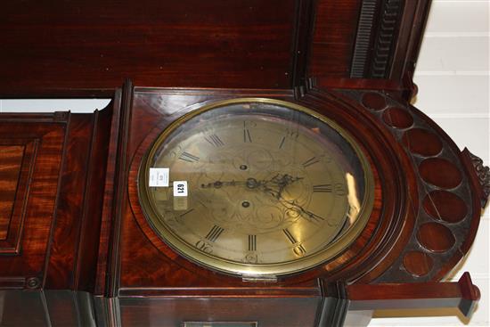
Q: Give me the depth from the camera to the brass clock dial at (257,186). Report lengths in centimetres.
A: 159 centimeters
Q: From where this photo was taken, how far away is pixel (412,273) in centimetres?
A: 149 centimeters
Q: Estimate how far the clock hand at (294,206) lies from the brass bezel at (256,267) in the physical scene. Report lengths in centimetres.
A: 13 centimeters
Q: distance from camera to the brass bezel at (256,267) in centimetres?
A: 149 centimeters
